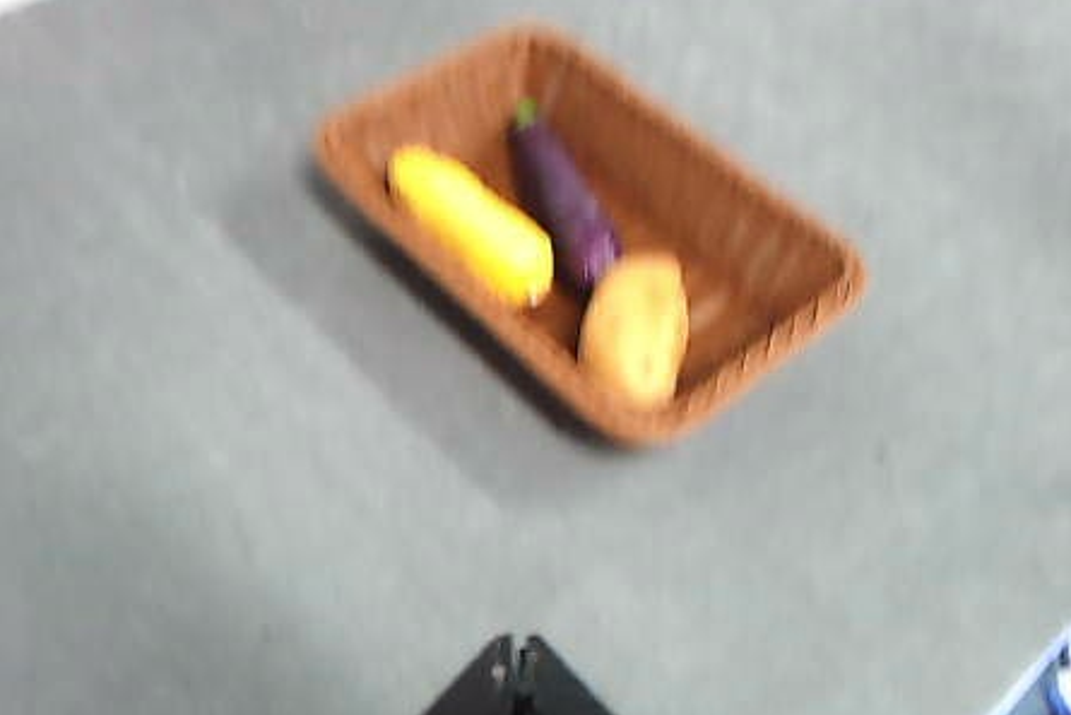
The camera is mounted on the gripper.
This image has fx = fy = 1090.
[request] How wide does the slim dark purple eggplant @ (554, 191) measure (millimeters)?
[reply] Approximately 39 millimeters.
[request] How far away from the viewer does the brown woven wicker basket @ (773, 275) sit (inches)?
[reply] I'd estimate 25.1 inches.
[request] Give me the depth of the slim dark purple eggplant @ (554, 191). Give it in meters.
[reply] Its depth is about 0.681 meters.
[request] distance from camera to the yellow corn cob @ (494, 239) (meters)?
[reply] Its depth is about 0.625 meters.
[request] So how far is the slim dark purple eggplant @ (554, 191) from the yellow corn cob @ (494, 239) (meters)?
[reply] roughly 0.078 meters
